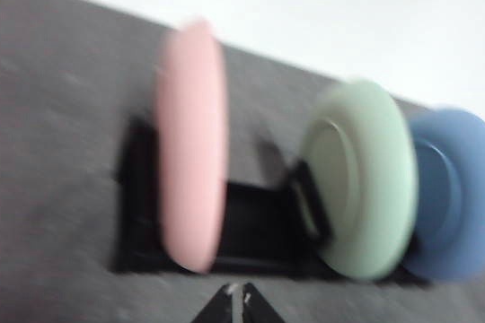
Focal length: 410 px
Question: How do the blue plate at (465,214) and the pink plate at (191,96) compare, which is closer to the camera?
Answer: the pink plate

Question: What does the green plate at (357,153) measure lengthwise?
Answer: 7.0 in

Question: How long is it, the pink plate at (191,96)?
Answer: 6.6 in

